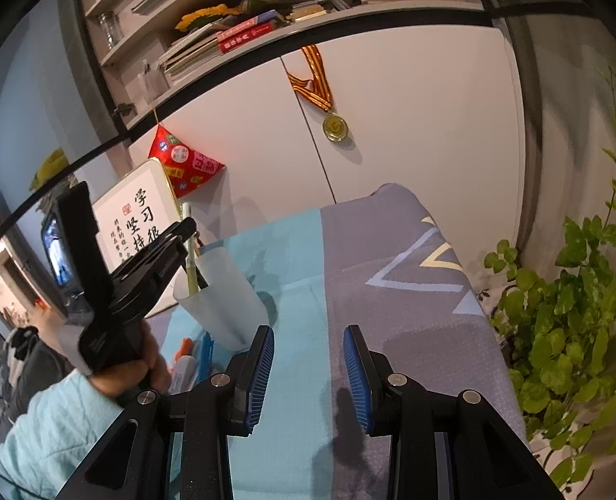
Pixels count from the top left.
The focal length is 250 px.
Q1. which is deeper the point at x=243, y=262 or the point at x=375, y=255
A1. The point at x=243, y=262.

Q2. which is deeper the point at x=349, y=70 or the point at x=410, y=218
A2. The point at x=349, y=70.

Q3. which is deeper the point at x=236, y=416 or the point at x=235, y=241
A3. The point at x=235, y=241.

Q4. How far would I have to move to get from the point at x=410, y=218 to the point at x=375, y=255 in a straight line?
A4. 9.0 cm.

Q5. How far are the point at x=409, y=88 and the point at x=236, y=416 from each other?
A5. 58.6 cm.

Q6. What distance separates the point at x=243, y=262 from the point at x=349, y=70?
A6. 44.0 cm.

